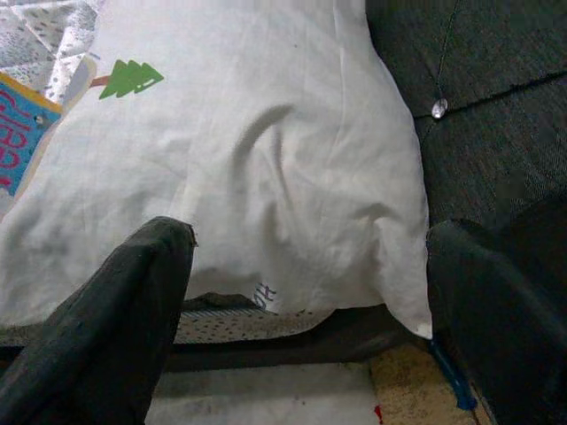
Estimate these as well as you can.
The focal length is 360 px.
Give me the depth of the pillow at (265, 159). It's about 26.0 cm away.
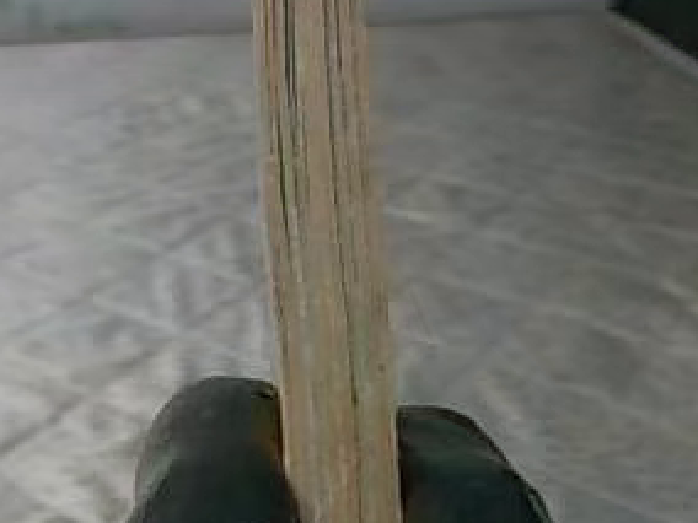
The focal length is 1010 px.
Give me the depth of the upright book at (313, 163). It's about 8.5 cm away.
